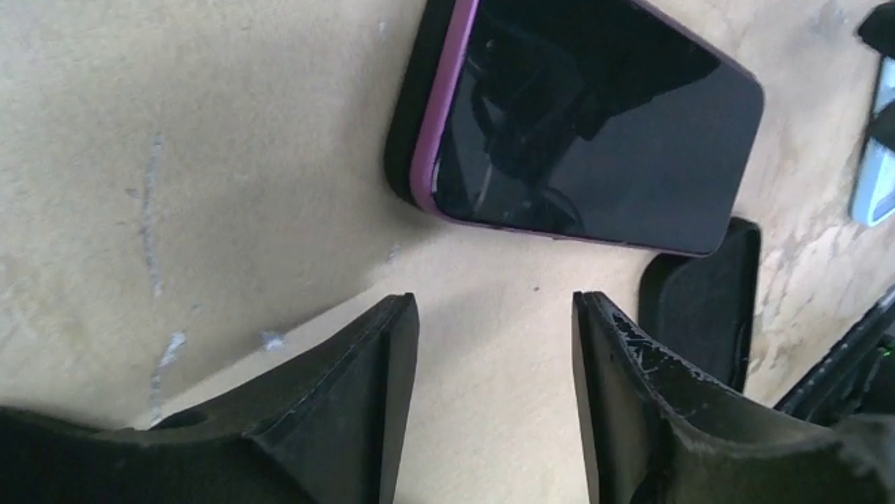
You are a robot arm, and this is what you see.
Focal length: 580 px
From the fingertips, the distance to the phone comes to six centimetres.
